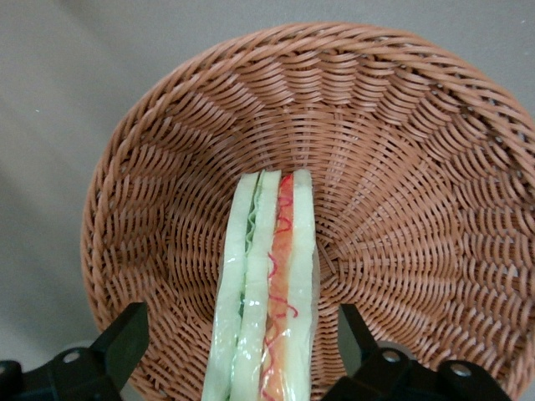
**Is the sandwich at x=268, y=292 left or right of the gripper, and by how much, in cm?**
1.2 right

